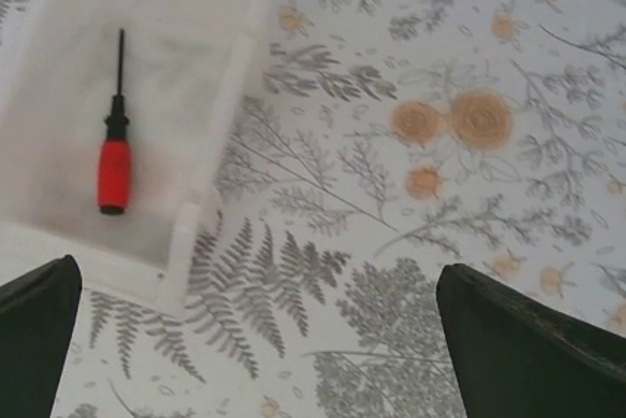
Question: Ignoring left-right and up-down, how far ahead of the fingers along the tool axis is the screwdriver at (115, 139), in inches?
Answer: ~6.7in

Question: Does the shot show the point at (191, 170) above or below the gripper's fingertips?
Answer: above

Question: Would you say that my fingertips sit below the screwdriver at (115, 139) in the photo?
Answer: yes

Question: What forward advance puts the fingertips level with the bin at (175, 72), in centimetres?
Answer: ~21.9cm

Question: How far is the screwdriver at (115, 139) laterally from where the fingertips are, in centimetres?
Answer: left 8.8cm

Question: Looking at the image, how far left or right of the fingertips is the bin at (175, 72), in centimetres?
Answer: left 5.5cm

